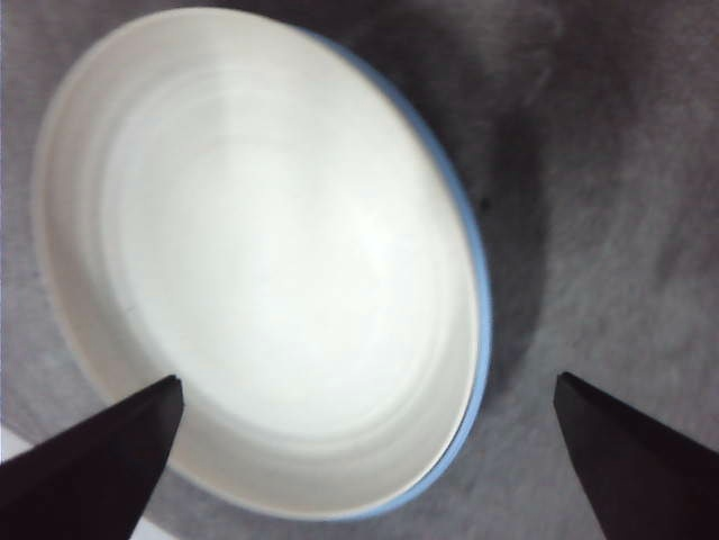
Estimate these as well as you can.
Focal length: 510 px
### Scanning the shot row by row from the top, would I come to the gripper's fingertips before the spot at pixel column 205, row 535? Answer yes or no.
Yes.

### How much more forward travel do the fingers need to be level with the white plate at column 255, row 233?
About 10.8 cm, forward only.

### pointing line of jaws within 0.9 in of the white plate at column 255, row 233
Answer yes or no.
No

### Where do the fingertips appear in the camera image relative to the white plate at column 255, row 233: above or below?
The fingertips appear below the white plate at column 255, row 233 in the camera image.

